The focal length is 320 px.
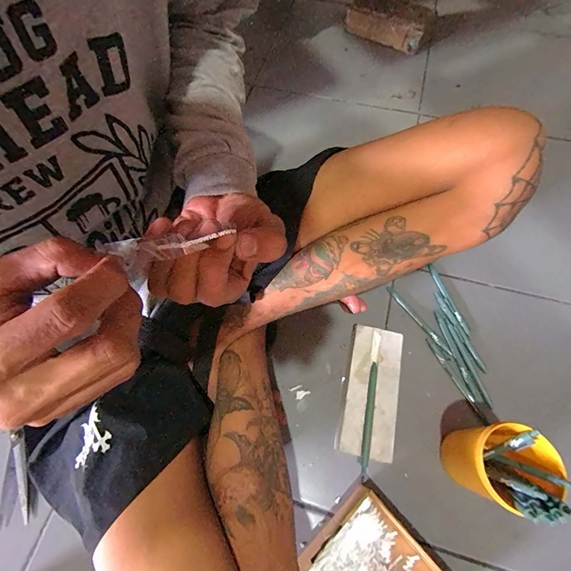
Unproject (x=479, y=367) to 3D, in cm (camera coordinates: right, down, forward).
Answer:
(30.2, 12.8, 49.6)

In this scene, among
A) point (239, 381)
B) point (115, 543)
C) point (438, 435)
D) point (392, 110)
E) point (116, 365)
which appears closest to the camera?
point (116, 365)

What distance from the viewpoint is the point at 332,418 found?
1.570 ft

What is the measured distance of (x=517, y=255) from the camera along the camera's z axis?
585 millimetres

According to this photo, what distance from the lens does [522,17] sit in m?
0.94

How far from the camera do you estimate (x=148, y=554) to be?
267 mm

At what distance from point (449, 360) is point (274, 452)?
0.31m

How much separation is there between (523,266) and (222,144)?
0.57 metres

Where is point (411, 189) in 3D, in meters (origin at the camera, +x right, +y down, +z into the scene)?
(0.128, -0.097, 0.322)

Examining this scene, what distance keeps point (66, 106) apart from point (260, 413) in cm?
34.2

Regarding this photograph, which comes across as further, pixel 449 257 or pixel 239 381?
pixel 449 257

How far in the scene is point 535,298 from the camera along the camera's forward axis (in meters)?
0.54

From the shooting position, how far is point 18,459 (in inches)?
17.62

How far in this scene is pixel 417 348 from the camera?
20.32 inches

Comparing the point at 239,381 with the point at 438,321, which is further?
the point at 438,321

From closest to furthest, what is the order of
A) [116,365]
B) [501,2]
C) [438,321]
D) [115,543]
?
[116,365] → [115,543] → [438,321] → [501,2]

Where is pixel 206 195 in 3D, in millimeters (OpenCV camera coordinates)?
(-66, -76, 267)

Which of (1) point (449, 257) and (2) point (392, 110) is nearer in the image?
(1) point (449, 257)

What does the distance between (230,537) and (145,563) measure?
0.07m

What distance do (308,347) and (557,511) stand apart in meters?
0.34

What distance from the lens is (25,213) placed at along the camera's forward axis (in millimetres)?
231

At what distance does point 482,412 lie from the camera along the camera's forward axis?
46.7 cm

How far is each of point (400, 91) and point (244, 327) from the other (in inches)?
27.68
